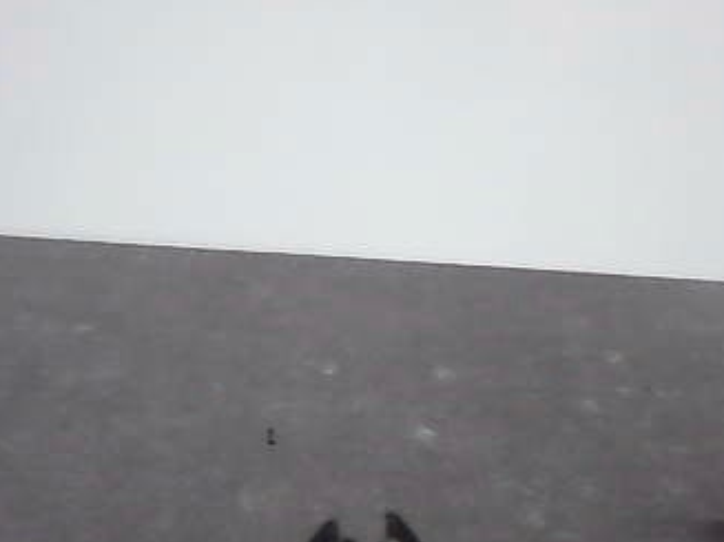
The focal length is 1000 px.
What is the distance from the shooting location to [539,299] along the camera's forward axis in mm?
707

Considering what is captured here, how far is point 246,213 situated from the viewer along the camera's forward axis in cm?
73.7

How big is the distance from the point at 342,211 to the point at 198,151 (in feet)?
0.367

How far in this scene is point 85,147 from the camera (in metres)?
0.715

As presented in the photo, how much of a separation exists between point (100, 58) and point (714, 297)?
467 millimetres

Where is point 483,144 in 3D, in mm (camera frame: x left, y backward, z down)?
(-87, -725, -90)

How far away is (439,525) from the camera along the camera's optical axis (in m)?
0.424

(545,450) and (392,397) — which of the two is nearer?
(545,450)

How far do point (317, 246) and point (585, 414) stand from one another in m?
0.278

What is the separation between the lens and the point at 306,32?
0.692m

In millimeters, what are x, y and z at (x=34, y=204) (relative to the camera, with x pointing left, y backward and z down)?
(236, -729, -48)

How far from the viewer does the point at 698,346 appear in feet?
2.117

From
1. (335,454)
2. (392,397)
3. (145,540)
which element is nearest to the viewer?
(145,540)

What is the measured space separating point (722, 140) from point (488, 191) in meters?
0.171

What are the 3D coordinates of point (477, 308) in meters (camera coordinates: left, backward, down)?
(-0.078, -0.677, 0.025)

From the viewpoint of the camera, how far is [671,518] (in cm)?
44.4

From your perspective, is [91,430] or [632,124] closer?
[91,430]

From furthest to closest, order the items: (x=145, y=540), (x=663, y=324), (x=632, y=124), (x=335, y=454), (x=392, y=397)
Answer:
(x=632, y=124) → (x=663, y=324) → (x=392, y=397) → (x=335, y=454) → (x=145, y=540)

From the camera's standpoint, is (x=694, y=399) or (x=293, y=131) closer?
(x=694, y=399)

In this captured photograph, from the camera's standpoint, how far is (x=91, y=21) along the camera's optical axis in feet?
2.245

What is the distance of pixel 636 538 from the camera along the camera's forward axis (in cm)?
42.6

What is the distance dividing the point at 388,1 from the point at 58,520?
423mm

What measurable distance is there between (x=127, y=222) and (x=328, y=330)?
8.02 inches
